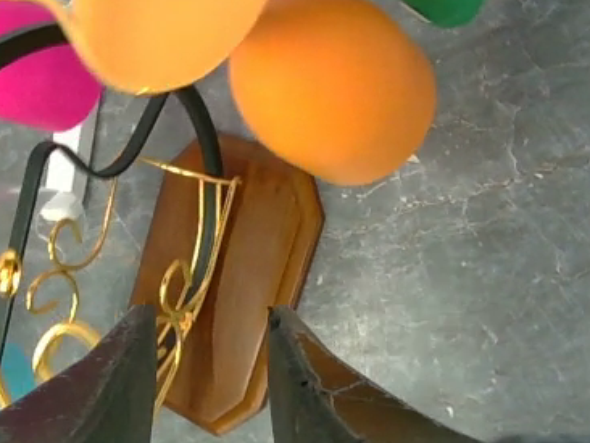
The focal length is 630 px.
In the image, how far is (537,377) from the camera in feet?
1.247

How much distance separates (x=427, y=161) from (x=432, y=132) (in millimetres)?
18

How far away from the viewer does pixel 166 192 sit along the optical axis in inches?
19.34

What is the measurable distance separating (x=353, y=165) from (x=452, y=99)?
142 millimetres

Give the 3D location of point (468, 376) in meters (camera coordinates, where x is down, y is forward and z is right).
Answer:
(0.095, 0.397, 0.106)

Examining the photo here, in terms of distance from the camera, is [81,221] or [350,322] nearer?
[350,322]

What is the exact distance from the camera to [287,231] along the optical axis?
0.439 m

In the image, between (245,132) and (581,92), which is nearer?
(581,92)

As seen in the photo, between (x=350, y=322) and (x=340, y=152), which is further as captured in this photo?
(x=350, y=322)

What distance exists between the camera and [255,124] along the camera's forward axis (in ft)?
0.890

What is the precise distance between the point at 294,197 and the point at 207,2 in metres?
0.265

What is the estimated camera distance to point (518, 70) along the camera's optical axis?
0.394 meters

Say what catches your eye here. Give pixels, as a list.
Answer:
- wine glass rack (234,277)

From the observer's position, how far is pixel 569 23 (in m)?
0.383

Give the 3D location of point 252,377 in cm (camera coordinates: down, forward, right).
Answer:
(11.2, 44.6, -3.1)

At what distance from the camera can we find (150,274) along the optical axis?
1.612 feet

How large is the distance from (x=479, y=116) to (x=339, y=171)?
140 mm

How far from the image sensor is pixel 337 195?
0.439 meters
